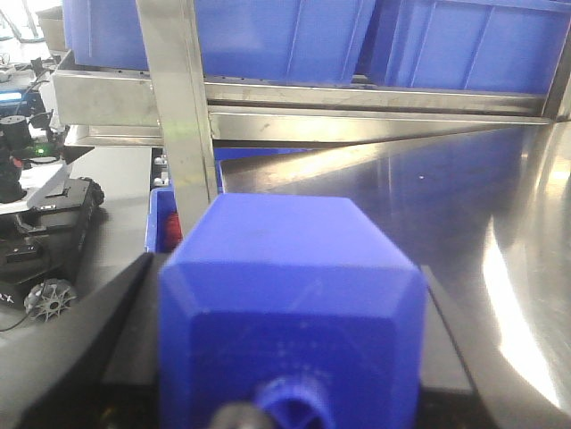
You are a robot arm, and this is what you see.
1. Checking: how far is point (x=341, y=305) from my camera right now?
6.6 cm.
2. Guess how far point (x=135, y=186) is from the lens.
198.2 cm.
3. Where in the image do you see the table, and how far from the camera (in centimeters)? Answer "absent" if you can't see it.
(x=464, y=179), 58.0 cm
